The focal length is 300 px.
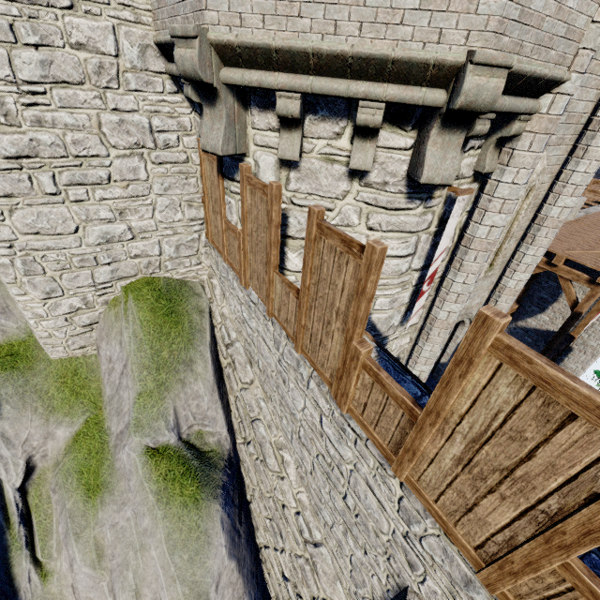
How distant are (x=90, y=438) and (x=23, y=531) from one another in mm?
2380

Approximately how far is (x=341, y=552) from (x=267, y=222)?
5.76 m

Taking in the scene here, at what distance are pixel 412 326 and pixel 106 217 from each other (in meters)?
7.03

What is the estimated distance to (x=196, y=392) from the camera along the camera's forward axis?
23.2 ft

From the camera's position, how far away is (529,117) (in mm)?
4332

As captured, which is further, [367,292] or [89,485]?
[89,485]

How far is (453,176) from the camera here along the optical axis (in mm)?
4043

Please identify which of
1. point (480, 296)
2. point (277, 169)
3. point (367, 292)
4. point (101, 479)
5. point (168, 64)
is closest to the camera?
point (367, 292)

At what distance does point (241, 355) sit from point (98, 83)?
5681 mm

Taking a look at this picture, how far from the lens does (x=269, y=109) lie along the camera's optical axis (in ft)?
14.0

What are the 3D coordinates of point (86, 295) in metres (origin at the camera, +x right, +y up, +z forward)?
(-4.72, 0.09, 6.64)

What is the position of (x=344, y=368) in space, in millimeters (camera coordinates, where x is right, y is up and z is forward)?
(523, -809, 3521)

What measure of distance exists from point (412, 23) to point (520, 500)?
4.41 m

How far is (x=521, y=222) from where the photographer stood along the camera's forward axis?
7.07m

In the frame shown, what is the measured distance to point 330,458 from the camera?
15.3 ft

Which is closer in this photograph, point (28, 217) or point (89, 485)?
point (28, 217)

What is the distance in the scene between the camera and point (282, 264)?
5.71 m

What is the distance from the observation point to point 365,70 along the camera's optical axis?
11.5 ft

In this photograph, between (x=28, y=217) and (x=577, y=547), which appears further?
(x=28, y=217)

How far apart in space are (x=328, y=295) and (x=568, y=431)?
2.28 metres

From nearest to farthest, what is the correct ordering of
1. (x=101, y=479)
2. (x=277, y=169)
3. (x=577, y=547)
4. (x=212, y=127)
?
1. (x=577, y=547)
2. (x=212, y=127)
3. (x=277, y=169)
4. (x=101, y=479)

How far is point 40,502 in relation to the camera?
686cm

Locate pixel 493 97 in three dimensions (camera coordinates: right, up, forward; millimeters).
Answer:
(2130, 2233, 3301)
